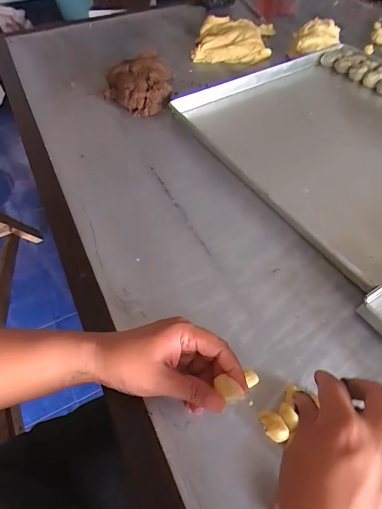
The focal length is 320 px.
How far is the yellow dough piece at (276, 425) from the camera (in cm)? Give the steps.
Edges: (266, 411), (282, 443)
True size: about 3.6 cm
Size in the image = sqrt((282 - 266)^2 + (443 - 411)^2) = 36 px
Distance from the camera = focal length * true size / size in the image = 320 * 3.6 / 36 = 32.0 cm
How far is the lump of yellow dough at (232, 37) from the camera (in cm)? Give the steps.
Edges: (194, 46), (271, 51)
True size: about 20.6 cm
Size in the image = sqrt((271 - 194)^2 + (51 - 46)^2) = 77 px
Distance from the camera = focal length * true size / size in the image = 320 * 20.6 / 77 = 85.6 cm
